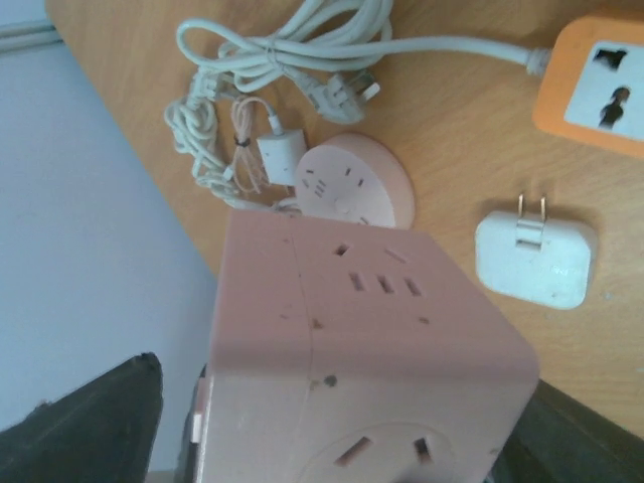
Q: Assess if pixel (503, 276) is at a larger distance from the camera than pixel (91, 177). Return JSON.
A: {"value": false}
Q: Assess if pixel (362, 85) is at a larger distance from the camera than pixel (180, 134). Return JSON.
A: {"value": false}
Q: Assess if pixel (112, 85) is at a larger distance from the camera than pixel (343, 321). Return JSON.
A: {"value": true}
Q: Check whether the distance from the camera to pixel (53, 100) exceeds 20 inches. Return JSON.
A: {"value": true}
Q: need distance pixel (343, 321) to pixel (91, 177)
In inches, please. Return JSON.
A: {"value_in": 27.1}
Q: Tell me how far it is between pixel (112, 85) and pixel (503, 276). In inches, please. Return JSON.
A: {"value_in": 22.5}
